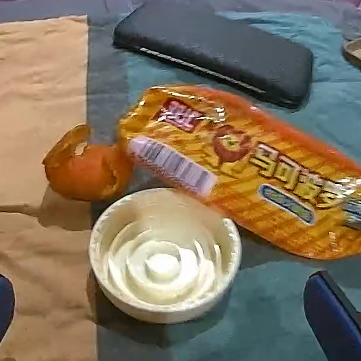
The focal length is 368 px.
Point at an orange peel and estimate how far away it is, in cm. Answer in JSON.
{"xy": [85, 170], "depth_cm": 16.6}
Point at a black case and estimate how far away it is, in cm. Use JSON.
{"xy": [212, 52], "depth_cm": 25.7}
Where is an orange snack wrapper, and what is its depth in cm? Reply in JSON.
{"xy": [257, 170], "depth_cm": 17.0}
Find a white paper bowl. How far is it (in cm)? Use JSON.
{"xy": [164, 256], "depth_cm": 15.2}
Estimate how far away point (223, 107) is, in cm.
18.2
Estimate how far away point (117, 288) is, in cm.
13.5
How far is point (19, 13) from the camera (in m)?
0.316
